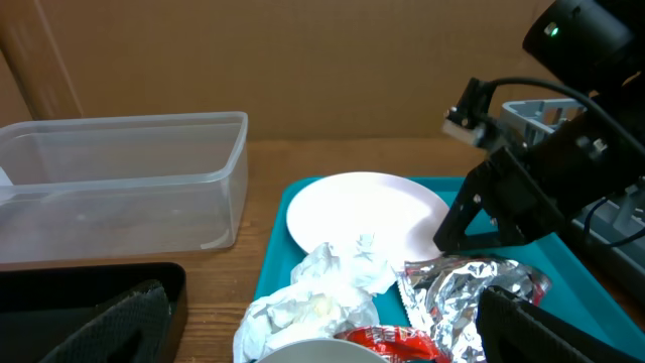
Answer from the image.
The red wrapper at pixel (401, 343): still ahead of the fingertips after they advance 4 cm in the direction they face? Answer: Yes.
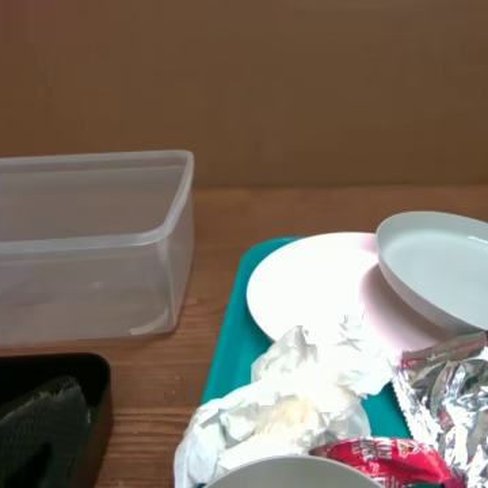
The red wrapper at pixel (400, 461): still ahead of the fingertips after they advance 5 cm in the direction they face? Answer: Yes.
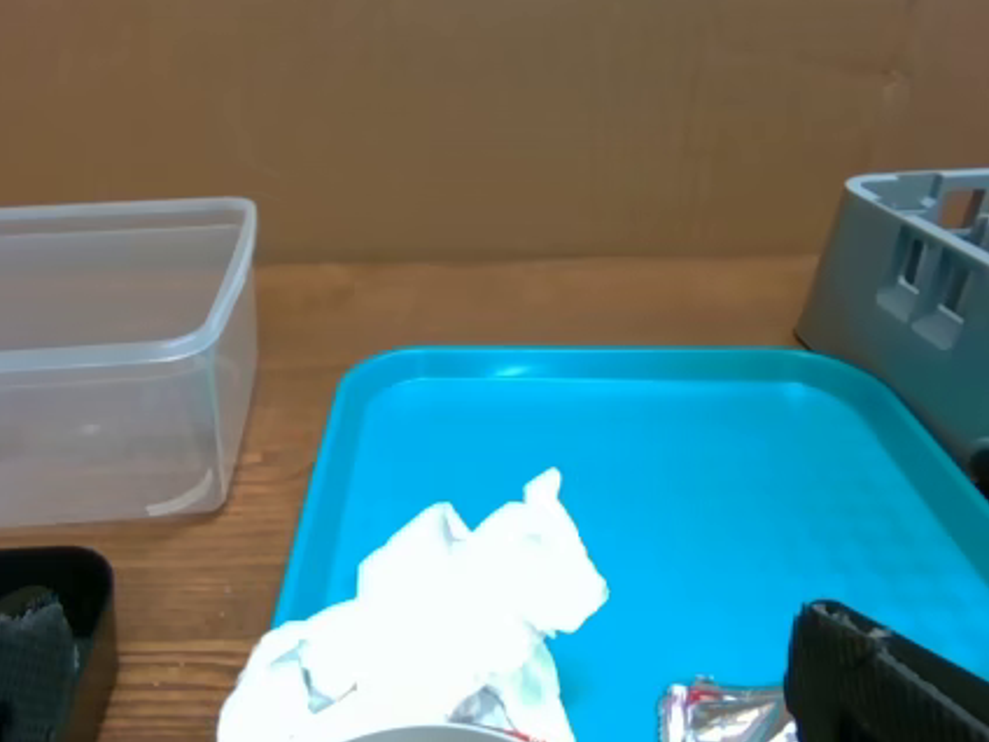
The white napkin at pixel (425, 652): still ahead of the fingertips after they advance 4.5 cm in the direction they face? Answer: Yes.
